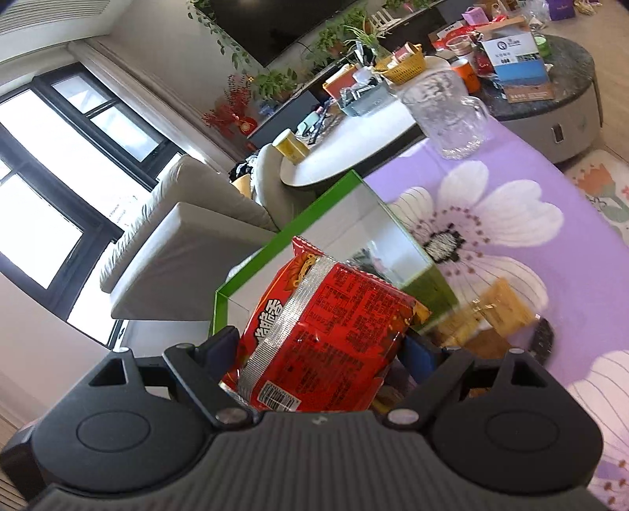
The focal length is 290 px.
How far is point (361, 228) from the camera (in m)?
0.390
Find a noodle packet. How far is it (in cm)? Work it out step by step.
Position in the image: (322, 333)
Endpoints: (255, 309), (383, 379)
Apparent size = √((383 − 255)² + (379 − 309)²) = 146 px
Actual size ≈ 6.0 cm
Distance = focal length × actual size / apparent size = 290 × 6.0 / 146 = 11.9 cm
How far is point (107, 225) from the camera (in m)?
1.253
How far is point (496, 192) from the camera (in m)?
0.269
